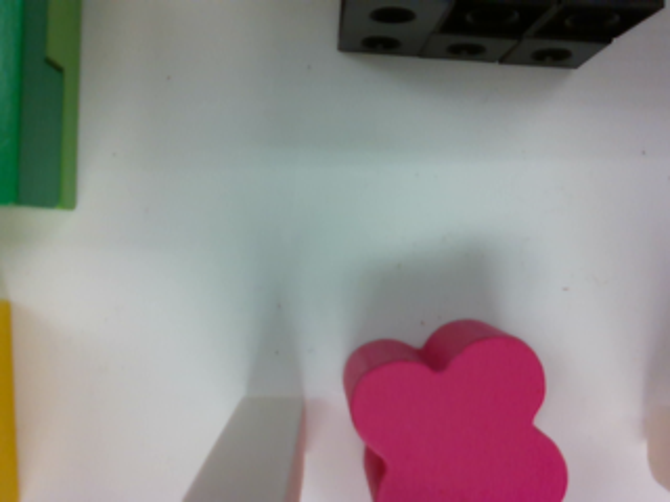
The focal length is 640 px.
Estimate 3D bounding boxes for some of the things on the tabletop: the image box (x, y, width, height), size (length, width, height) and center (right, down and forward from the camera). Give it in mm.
black toy block: [502, 38, 107, 31]; [18, 3, 17]; [49, -44, 145] mm
black toy block: [421, 33, 96, 30]; [18, 2, 17]; [29, -45, 144] mm

